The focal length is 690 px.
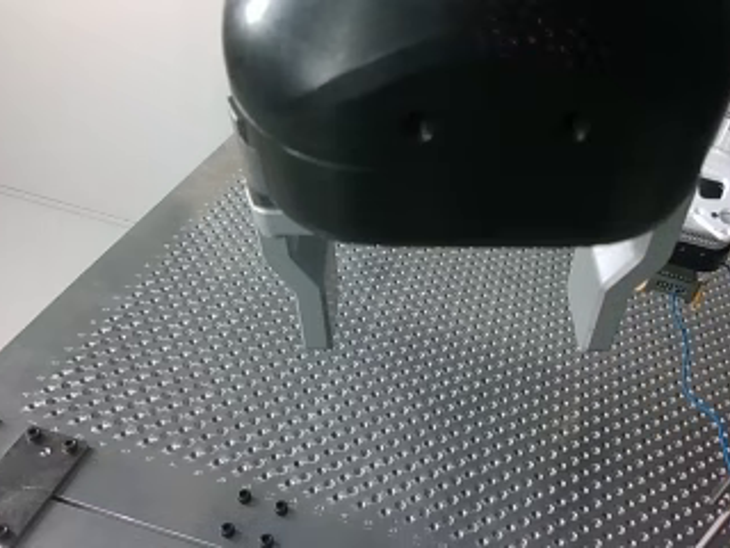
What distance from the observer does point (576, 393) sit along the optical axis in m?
0.683

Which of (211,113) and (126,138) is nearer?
(211,113)

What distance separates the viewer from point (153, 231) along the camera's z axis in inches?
31.53

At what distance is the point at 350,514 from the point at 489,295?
1.126 ft

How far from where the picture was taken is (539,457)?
610mm

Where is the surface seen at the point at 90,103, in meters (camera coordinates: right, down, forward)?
(-0.664, -0.411, 1.746)

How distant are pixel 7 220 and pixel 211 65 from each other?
737mm

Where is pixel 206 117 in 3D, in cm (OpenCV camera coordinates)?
(-37.2, -36.8, 167.9)

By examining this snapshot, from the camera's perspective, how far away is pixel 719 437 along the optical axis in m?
0.662

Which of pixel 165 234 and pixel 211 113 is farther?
pixel 211 113

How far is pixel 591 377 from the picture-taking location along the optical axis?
708mm

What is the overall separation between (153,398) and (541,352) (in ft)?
1.280

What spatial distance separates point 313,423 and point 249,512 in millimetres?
102

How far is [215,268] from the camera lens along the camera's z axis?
764 mm

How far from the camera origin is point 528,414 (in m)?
0.653

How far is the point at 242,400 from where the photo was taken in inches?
24.30

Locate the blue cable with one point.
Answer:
[692, 382]

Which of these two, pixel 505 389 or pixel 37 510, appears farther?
pixel 505 389
